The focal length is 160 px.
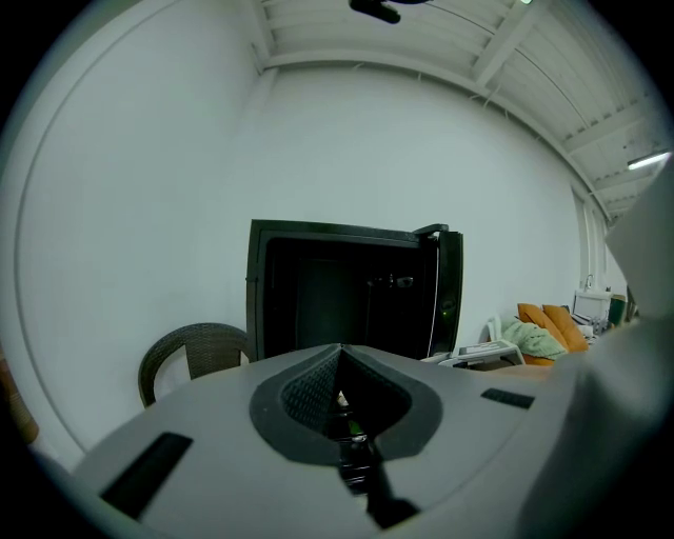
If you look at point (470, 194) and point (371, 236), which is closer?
point (371, 236)

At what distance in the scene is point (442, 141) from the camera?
819 mm

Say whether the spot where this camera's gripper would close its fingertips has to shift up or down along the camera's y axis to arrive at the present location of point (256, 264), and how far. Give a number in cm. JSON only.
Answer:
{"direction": "up", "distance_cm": 5.9}

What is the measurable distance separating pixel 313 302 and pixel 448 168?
1.146 meters

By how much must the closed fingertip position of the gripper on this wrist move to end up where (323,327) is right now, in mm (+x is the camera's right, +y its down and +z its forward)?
(-66, 173, 465)

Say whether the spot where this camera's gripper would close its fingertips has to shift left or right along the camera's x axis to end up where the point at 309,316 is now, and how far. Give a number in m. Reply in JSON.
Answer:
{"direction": "left", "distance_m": 0.120}

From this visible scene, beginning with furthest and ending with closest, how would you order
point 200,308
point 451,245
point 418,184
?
point 418,184 > point 200,308 > point 451,245

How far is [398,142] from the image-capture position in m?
0.811

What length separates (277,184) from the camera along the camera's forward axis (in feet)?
2.485

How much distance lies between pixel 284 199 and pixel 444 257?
766 mm

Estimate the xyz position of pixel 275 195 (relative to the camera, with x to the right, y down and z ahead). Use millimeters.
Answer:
(-333, -380, 755)

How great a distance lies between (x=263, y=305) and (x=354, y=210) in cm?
67.1

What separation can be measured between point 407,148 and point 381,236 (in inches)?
36.38

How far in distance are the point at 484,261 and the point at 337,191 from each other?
1029 millimetres

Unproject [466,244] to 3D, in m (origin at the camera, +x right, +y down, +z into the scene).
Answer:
(0.779, -0.142, 0.821)

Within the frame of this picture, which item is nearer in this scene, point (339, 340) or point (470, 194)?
point (339, 340)

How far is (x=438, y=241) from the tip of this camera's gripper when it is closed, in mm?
265

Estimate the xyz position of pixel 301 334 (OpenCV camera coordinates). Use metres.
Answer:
(-0.142, 0.252, 0.566)

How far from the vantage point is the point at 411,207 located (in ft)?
2.648

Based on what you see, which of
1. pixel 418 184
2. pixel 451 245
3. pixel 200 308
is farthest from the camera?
pixel 418 184

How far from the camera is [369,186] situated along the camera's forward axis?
2.612 ft

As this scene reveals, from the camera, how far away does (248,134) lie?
0.746 meters

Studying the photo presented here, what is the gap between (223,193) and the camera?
736mm

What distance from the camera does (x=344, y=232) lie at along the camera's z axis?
287mm

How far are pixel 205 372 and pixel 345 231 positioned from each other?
2.777ft

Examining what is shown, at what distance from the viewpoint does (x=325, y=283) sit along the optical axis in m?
0.581

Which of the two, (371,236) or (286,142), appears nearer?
(371,236)
